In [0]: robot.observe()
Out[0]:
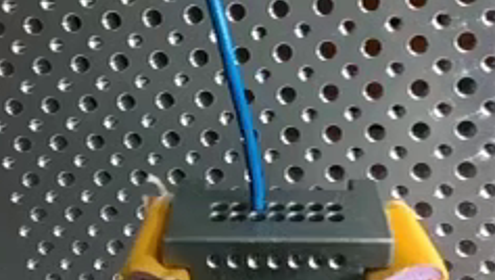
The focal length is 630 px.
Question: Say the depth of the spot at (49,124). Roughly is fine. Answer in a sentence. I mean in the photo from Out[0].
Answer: The distance from the camera to the spot at (49,124) is 32 cm.

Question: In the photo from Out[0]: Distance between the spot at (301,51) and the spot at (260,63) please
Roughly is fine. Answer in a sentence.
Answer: The estimated distance from the spot at (260,63) to the spot at (301,51) is 2 cm.

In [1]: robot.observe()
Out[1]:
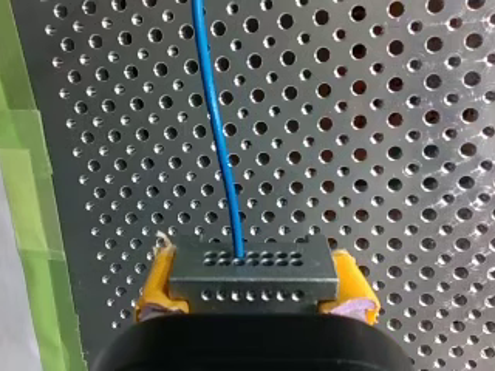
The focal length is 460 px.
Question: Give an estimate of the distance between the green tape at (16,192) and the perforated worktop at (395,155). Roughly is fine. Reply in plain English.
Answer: Straight-line distance, the green tape at (16,192) to the perforated worktop at (395,155): 27 cm.

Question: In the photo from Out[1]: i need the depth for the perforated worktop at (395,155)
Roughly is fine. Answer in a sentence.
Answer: Along the camera's viewing axis, the perforated worktop at (395,155) is 29 cm out.

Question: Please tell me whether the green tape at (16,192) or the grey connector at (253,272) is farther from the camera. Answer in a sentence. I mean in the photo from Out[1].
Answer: Between the green tape at (16,192) and the grey connector at (253,272), the object deeper in the scene is the green tape.

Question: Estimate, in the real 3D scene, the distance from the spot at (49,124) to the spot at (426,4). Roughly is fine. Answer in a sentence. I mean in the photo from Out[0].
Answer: distance from the spot at (49,124) to the spot at (426,4) is roughly 19 cm

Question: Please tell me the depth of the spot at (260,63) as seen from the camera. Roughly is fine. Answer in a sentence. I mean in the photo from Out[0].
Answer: Looking through the camera, the spot at (260,63) is about 29 cm away.

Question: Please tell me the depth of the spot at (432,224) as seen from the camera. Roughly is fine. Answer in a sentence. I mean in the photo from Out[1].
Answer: The depth at the spot at (432,224) is 29 cm.

